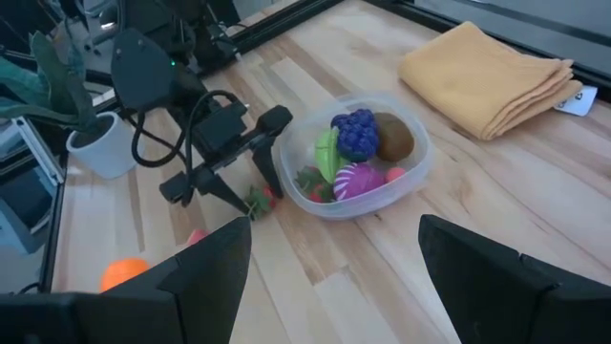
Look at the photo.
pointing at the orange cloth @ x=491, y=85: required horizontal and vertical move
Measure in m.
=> 0.223 m to the right, 0.024 m up.
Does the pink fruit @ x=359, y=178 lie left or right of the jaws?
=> Right.
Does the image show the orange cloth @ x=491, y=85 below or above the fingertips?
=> Above.
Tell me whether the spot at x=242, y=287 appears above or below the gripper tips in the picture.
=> Below.
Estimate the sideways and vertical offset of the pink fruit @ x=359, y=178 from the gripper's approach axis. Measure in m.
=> 0.044 m to the right, 0.064 m down.
